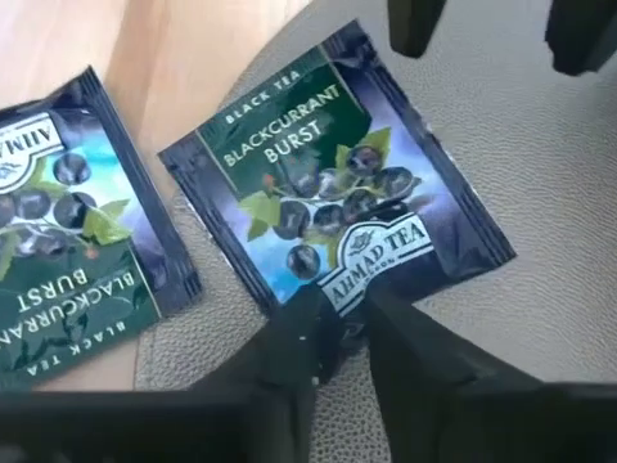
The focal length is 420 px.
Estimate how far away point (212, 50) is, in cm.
11.7
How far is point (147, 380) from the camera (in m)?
0.089
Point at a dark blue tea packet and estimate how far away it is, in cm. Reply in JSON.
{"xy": [333, 193], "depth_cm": 10.7}
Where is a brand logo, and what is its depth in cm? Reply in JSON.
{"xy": [341, 293], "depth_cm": 10.0}
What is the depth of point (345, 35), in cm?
12.1
